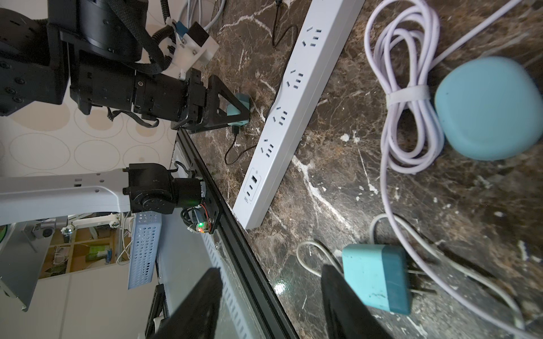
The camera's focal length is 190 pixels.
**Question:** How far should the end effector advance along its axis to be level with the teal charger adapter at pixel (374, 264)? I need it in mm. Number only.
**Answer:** 39

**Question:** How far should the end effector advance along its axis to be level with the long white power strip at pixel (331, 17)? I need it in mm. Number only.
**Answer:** 168

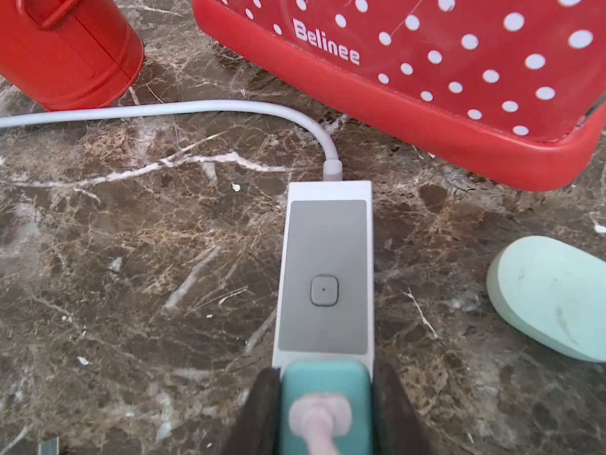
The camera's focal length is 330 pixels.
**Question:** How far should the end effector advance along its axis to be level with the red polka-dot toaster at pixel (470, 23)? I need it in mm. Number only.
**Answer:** 74

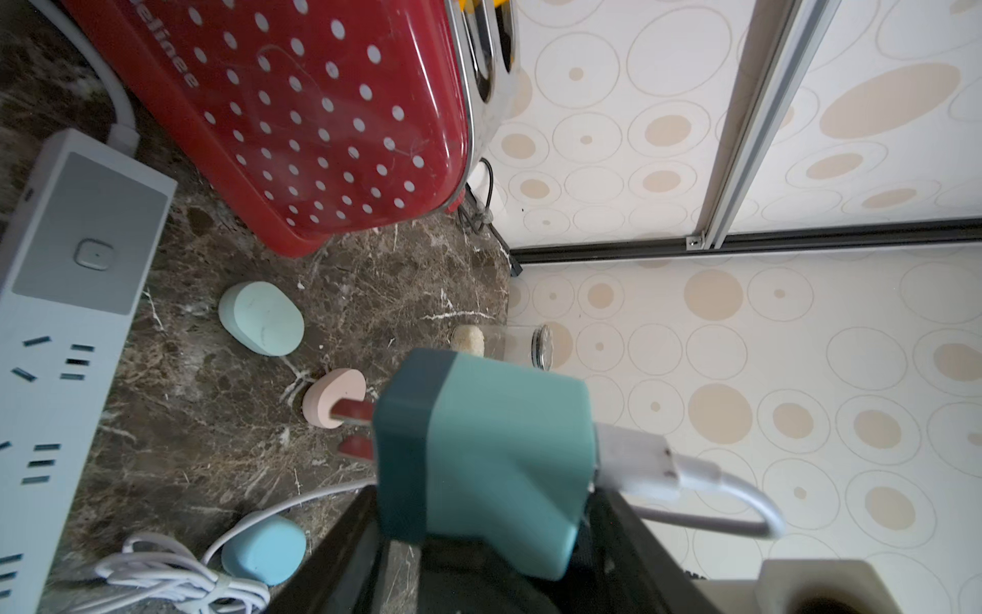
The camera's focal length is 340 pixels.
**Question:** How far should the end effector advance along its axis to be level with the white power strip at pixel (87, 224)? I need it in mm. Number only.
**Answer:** 102

